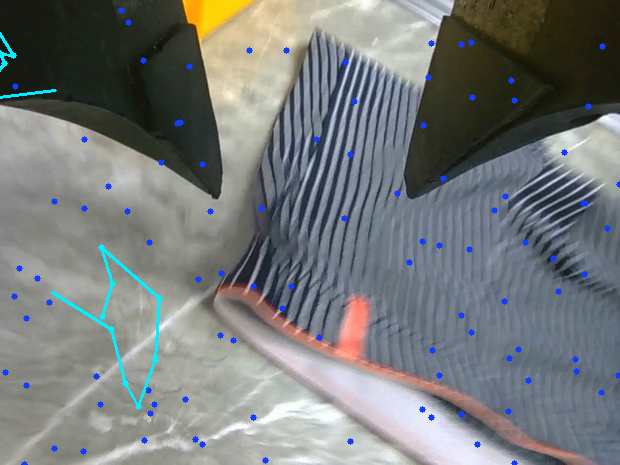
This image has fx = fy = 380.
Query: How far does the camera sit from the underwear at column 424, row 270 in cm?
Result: 21.5 cm
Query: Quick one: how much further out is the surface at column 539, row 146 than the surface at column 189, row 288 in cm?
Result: 12.7 cm
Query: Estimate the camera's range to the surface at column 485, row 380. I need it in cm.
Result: 19.5 cm
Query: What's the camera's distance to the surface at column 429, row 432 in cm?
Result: 17.3 cm
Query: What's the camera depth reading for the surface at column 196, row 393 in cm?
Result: 15.1 cm
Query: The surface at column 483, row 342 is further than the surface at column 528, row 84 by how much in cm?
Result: 13.5 cm
